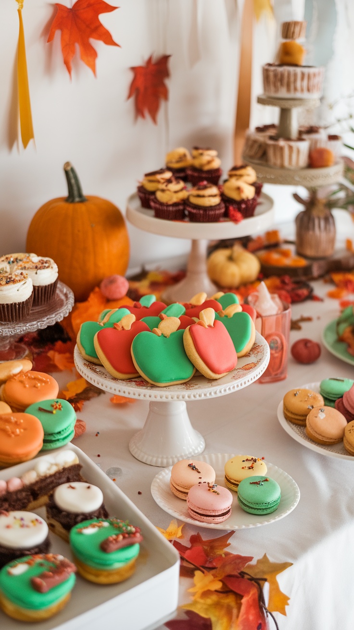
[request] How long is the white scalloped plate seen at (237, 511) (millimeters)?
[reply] About 167mm
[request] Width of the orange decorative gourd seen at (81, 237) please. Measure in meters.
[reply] About 0.185m
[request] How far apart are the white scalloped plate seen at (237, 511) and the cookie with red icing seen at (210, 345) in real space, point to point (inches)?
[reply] About 7.5in
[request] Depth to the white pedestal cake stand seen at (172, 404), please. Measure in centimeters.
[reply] About 111.5cm
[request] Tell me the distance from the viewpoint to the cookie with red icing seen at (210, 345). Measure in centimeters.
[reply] About 105.6cm
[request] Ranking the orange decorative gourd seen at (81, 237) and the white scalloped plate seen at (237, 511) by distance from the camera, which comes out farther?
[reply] The orange decorative gourd
